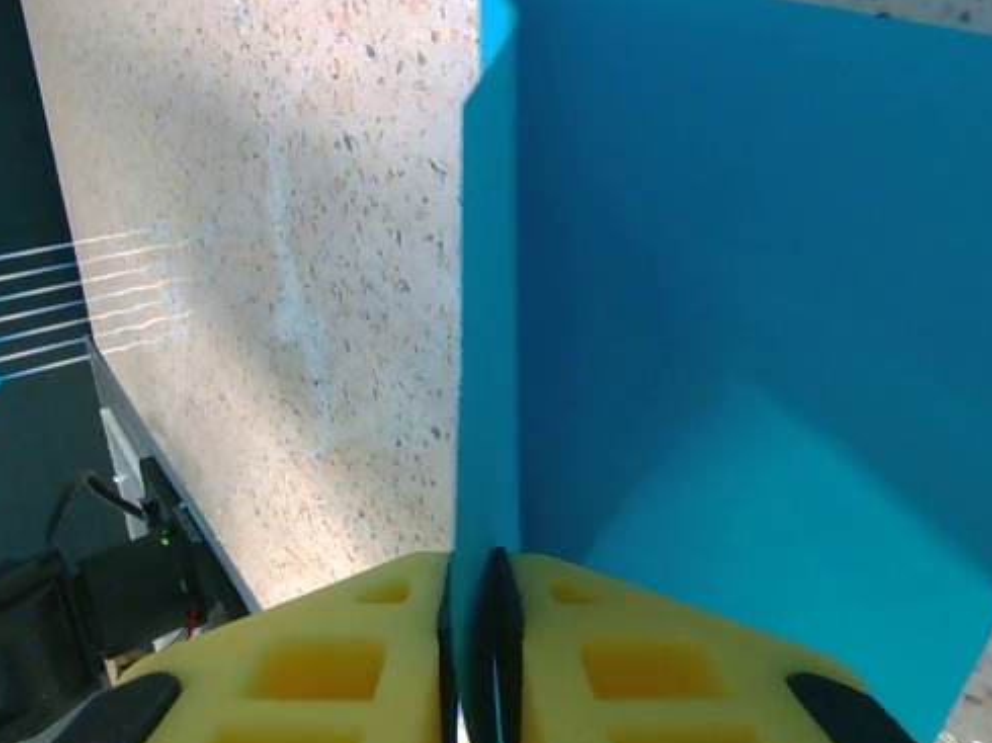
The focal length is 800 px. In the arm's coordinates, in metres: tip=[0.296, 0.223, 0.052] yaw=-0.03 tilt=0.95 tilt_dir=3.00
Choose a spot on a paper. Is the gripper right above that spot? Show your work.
Paper: at (770, 308)
Spot straight below the gripper: (726, 462)
Gap right in the picture ≈ 0.003 m
Gap up in the picture ≈ 0.025 m
Picture right, in the arm's axes = (cos(yaw), sin(yaw)) = (cos(-0.03), sin(-0.03)) = (1.000, -0.030)
Picture up, in the arm's axes = (-sin(yaw), cos(yaw)) = (0.030, 1.000)
Move = gap right · picture right + gap up · picture up = 0.003 · (1.000, -0.030) + 0.025 · (0.030, 1.000) = (0.004, 0.025) m
New position = tip + move = (0.296, 0.223) + (0.004, 0.025) = (0.300, 0.248) m
Length of the move = √(0.004² + 0.025²) = 0.025 m
Lined up (within 0.02 m)? 0.025 ≥ 0.02, so no
